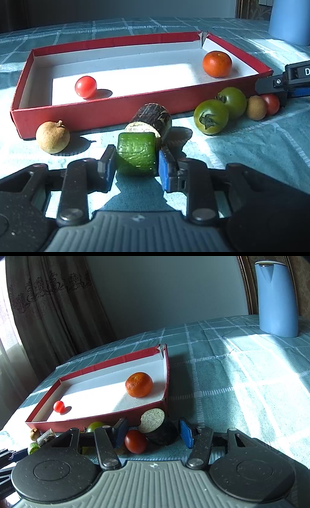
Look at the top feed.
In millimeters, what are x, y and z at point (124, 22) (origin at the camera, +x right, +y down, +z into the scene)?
(-86, -297, 600)

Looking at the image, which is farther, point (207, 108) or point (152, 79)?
point (152, 79)

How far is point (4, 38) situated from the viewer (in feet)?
1.659

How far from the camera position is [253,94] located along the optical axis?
0.272 m

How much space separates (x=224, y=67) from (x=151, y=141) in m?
0.206

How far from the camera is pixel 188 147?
0.196 m

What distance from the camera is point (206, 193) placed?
0.077 metres

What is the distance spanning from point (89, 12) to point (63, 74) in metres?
1.023

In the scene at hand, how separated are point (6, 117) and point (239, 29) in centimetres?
64.2

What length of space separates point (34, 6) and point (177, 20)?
98.4 centimetres

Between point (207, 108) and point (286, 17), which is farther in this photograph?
point (286, 17)

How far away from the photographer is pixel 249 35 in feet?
1.786

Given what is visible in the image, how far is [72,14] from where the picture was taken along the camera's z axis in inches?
44.57

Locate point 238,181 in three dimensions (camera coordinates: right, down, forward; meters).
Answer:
(0.033, 0.022, 0.083)

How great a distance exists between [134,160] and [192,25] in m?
0.582

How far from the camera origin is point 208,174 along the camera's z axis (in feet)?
0.300

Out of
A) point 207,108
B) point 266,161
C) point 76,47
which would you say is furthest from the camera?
point 76,47

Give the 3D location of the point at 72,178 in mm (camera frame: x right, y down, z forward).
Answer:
(-33, 22, 85)

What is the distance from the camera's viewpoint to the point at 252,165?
0.175 m

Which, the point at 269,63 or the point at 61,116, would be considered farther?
the point at 269,63

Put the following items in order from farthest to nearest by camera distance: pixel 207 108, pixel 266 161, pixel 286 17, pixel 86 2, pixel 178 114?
1. pixel 86 2
2. pixel 286 17
3. pixel 178 114
4. pixel 207 108
5. pixel 266 161

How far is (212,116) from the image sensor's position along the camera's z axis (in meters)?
0.204

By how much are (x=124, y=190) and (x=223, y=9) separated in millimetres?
1233
